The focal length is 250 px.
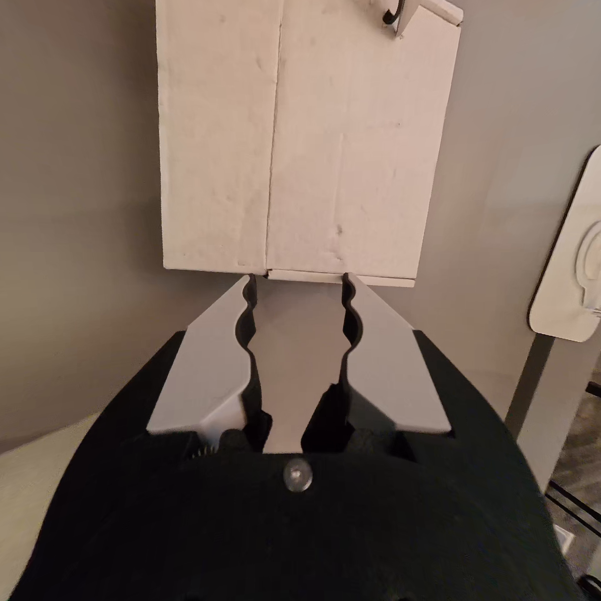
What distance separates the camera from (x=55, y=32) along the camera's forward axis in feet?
0.418

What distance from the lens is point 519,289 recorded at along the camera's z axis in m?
0.296

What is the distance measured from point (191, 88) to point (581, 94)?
0.387 metres

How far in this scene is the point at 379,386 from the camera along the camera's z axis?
0.236ft

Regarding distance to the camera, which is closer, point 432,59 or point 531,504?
point 531,504

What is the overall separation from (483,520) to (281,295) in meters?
0.168

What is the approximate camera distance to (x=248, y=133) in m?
0.122

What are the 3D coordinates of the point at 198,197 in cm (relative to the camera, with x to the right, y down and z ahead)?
(-5.0, -5.0, 12.3)

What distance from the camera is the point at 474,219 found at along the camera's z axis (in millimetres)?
249

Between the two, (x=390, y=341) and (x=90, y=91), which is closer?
(x=390, y=341)

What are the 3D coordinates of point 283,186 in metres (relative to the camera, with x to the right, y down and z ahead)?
(-0.009, -0.059, 0.131)

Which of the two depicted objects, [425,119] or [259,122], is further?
[425,119]

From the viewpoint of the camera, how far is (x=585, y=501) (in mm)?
2610

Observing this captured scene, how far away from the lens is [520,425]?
1.195ft

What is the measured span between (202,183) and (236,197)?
17mm

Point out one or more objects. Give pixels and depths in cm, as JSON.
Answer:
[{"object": "white rounded plate", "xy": [566, 260], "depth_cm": 30.8}, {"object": "desk", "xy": [81, 227], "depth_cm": 14.8}, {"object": "mailer box", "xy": [341, 146], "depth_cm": 13.5}]

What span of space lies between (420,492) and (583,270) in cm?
43.6

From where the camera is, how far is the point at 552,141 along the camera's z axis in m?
0.261
